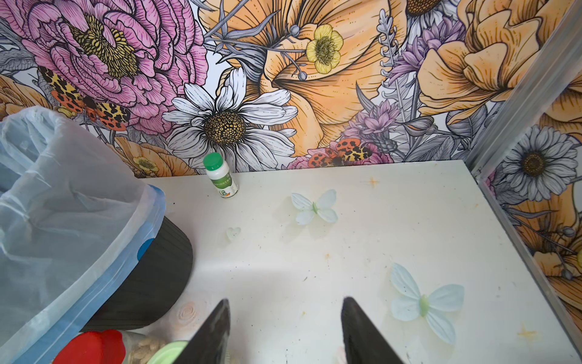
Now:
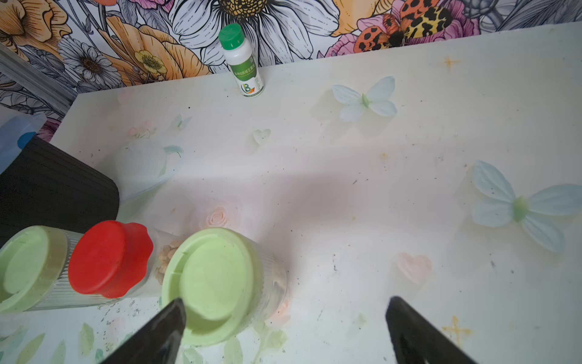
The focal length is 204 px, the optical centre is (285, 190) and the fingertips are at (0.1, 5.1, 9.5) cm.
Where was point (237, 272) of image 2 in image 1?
out of view
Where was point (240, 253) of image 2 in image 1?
out of view
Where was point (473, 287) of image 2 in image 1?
out of view
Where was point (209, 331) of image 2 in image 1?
out of view
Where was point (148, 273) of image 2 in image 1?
out of view
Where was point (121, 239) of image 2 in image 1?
[99, 349]
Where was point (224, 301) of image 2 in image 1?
out of view
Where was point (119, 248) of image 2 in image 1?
[97, 356]
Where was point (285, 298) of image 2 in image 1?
out of view
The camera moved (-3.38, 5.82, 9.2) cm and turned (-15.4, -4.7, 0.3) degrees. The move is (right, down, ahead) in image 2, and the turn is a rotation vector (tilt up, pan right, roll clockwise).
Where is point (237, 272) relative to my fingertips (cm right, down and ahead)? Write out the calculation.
Match in image 1: out of view, so can't triangulate
Depth ≈ 15.5 cm
Right of the camera ≈ -3.7 cm
Down from the camera ≈ 5.8 cm
From the fingertips = (right, down, depth) - fingertips = (-3.7, 5.8, 15.5) - (0.1, 5.1, 9.5) = (-3.8, 0.7, 6.0) cm
Between the fingers? no
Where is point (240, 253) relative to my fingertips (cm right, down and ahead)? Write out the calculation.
Match in image 1: out of view, so can't triangulate
Depth ≈ 15.8 cm
Right of the camera ≈ -3.5 cm
Down from the camera ≈ 4.6 cm
From the fingertips = (right, down, depth) - fingertips = (-3.5, 4.6, 15.8) - (0.1, 5.1, 9.5) = (-3.6, -0.5, 6.3) cm
Between the fingers? no
